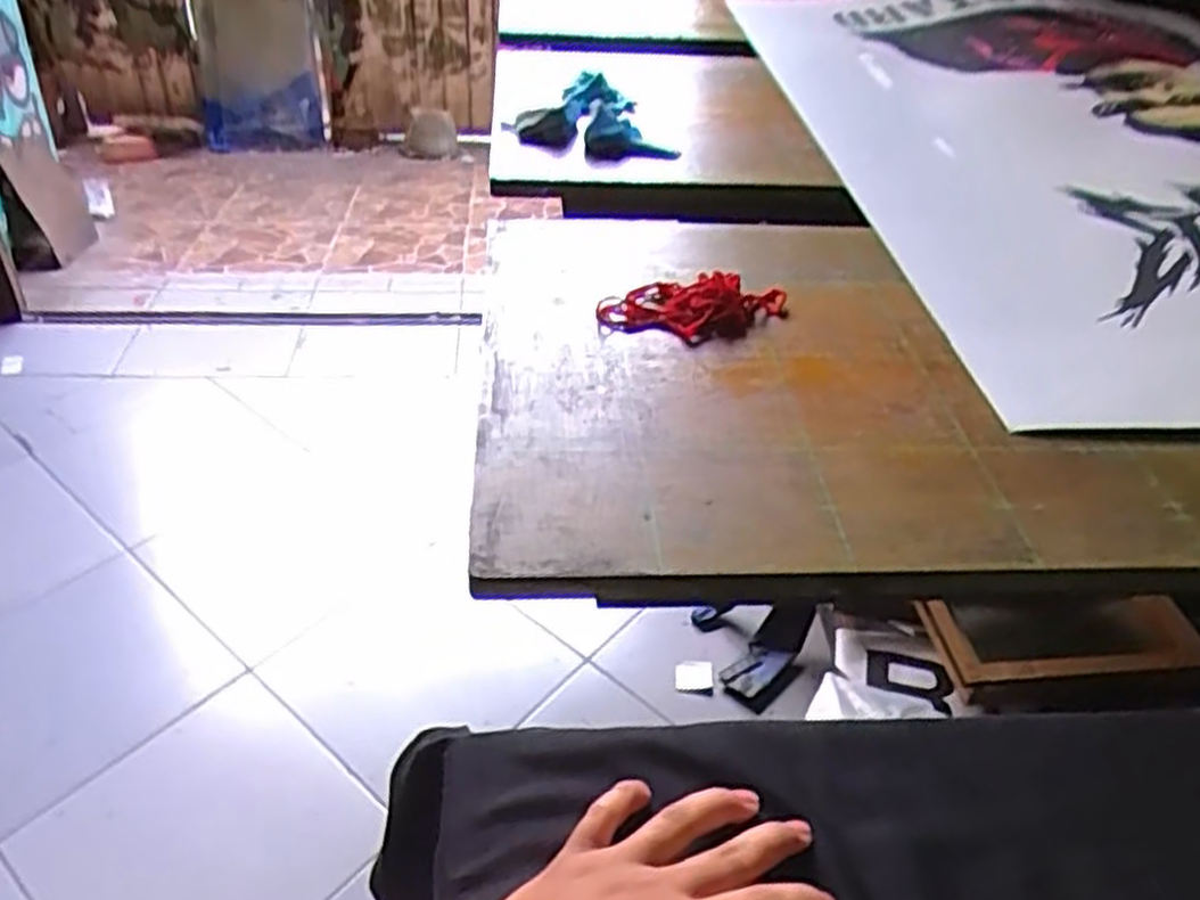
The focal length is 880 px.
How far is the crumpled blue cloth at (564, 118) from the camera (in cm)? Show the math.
Endpoints: (516, 115), (680, 154)
True size ≈ 17.4 cm
Size in pixels = √((680 - 516)² + (154 - 115)²) = 169 px
Distance from the camera = focal length × true size / size in pixels = 880 × 17.4 / 169 = 90.6 cm
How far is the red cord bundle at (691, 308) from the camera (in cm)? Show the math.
Endpoints: (600, 328), (786, 293)
True size ≈ 13.4 cm
Size in pixels = √((786 - 600)² + (328 - 293)²) = 189 px
Distance from the camera = focal length × true size / size in pixels = 880 × 13.4 / 189 = 62.4 cm
